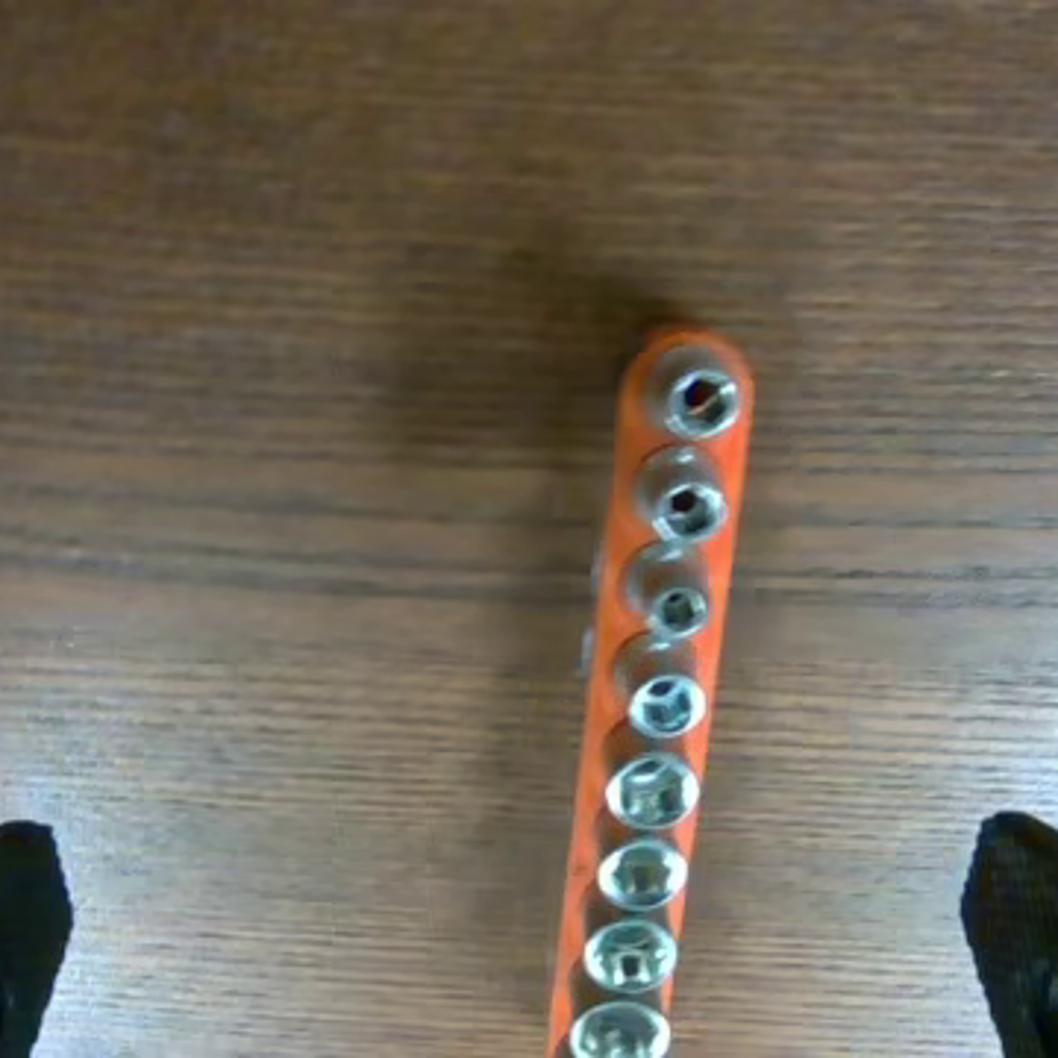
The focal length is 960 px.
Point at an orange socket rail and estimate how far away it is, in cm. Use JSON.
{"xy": [686, 392], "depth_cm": 11.2}
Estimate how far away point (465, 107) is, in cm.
11.9
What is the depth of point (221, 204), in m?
0.12
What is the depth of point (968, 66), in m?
0.12
